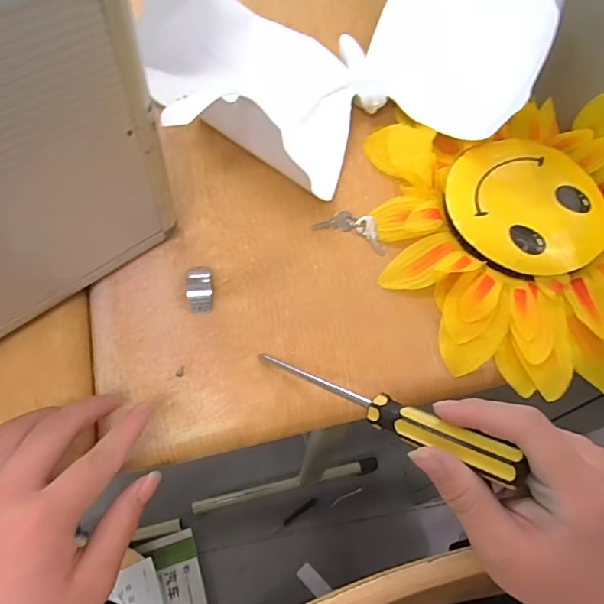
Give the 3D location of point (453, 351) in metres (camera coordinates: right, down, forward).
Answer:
(0.105, 0.035, 0.333)

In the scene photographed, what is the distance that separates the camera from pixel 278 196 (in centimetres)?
39.1

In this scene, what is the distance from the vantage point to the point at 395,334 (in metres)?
0.340

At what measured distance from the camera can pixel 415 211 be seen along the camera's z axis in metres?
0.370

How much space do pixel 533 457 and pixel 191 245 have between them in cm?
26.8

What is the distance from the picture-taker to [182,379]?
31.6cm

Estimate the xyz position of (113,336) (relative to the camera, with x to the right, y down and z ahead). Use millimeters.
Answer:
(-128, 24, 328)

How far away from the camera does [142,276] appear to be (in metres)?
0.352

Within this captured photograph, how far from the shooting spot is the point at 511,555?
208 millimetres

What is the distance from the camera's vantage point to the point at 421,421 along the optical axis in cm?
23.7

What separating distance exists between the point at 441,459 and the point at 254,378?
14.0cm

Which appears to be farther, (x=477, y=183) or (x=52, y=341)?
(x=477, y=183)

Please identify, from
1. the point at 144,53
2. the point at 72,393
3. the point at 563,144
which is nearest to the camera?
the point at 72,393

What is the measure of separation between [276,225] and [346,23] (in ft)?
0.874

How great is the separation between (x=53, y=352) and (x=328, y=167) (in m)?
0.248

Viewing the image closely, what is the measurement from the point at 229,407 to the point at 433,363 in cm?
14.1

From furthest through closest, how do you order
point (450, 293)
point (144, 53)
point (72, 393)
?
1. point (144, 53)
2. point (450, 293)
3. point (72, 393)

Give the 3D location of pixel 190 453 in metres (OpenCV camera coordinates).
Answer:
(-0.070, 0.095, 0.301)

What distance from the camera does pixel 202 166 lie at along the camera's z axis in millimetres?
403

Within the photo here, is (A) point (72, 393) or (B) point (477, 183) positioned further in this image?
(B) point (477, 183)

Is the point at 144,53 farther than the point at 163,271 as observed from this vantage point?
Yes

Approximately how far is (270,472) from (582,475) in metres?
0.811

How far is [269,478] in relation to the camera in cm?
94.1
